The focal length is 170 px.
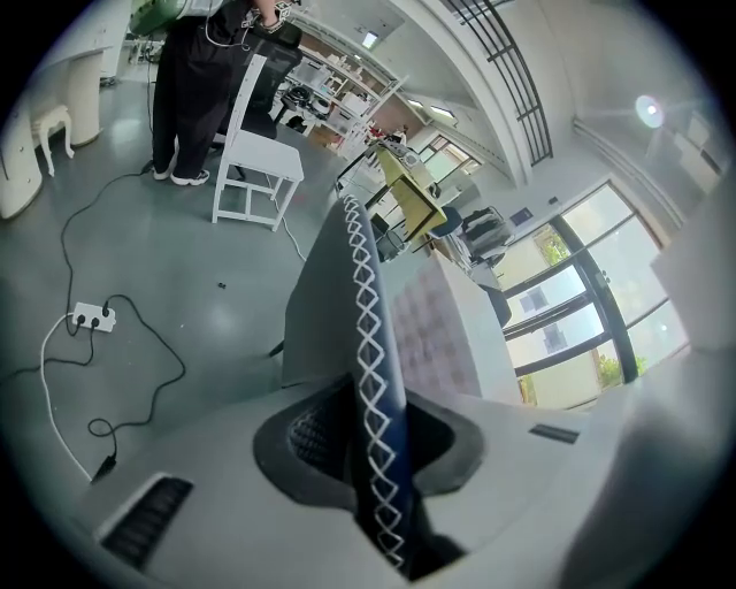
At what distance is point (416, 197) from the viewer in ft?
5.467

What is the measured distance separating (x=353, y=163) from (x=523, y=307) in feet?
12.739

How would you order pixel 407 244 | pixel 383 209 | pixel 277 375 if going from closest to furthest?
1. pixel 277 375
2. pixel 407 244
3. pixel 383 209

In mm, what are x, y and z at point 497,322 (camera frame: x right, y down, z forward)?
(701, 156, 803)

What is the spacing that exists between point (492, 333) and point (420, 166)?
4.319 ft

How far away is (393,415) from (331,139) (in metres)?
3.578

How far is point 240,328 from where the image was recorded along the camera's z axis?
2.249 feet

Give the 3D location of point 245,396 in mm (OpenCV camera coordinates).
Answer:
(-503, 425, 570)

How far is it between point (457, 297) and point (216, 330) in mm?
925

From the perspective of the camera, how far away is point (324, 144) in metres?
2.350

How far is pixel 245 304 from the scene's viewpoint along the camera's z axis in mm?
745

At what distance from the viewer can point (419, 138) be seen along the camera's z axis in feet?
18.109

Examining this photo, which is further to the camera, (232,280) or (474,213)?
(474,213)

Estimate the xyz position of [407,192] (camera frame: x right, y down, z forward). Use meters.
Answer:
(0.463, -1.160, 1.798)

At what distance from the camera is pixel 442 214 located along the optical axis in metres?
1.413

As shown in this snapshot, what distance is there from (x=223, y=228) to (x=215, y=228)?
4.7 cm

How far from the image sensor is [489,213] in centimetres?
307.1

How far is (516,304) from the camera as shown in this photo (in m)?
2.864

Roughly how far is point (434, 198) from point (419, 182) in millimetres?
333

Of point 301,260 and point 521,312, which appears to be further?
point 521,312

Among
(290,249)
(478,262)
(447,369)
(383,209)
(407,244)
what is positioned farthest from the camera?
(478,262)

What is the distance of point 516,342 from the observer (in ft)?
8.864
